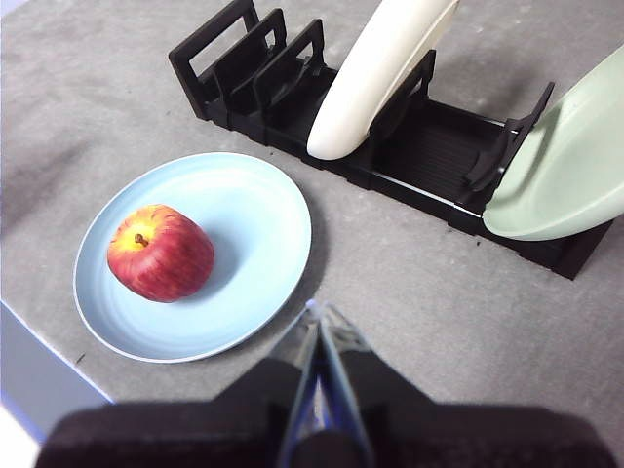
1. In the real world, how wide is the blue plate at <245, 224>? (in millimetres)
~197 mm
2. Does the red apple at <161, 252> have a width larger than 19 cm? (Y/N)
N
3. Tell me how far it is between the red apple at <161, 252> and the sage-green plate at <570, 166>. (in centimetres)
~31.0 cm
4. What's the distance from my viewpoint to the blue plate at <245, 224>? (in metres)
~0.392 m
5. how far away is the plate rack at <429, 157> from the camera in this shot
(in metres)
~0.409 m
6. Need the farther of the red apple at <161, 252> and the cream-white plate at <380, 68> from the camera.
the red apple
